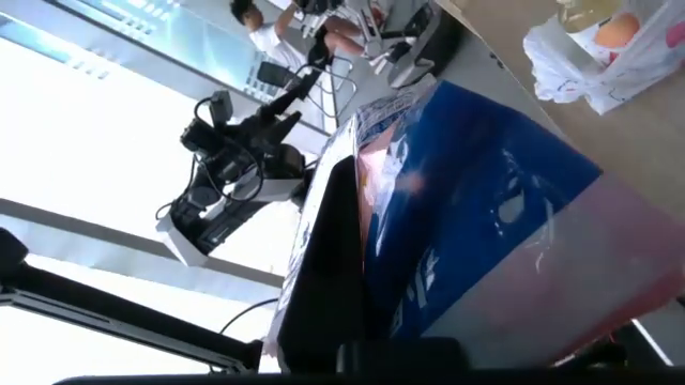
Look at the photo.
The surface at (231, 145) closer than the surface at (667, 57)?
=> No.
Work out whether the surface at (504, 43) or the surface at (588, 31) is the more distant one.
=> The surface at (504, 43).
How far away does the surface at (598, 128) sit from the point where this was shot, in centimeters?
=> 46.1 cm.
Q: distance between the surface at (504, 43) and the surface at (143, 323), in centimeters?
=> 76.2 cm.
